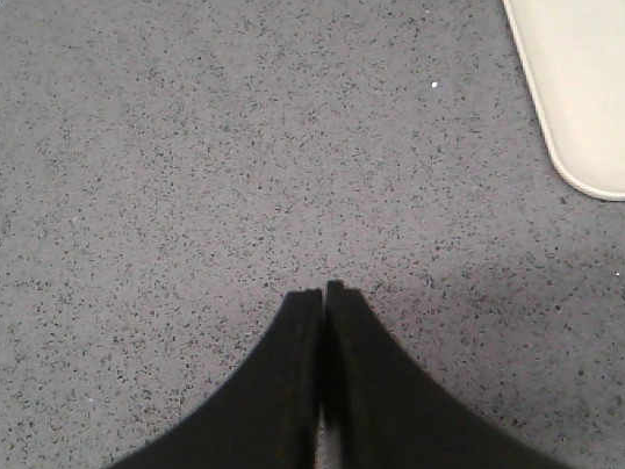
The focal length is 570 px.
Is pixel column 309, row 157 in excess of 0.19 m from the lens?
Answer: Yep.
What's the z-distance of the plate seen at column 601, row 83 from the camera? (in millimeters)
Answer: It's roughly 334 mm from the lens.
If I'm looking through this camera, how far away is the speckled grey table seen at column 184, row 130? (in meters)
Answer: Depth: 0.402 m.
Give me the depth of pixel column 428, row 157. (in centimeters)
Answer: Approximately 34.9 cm.
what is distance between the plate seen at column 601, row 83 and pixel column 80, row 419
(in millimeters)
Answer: Straight line: 367 mm.
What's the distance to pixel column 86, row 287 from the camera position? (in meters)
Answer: The camera is 0.377 m from pixel column 86, row 287.
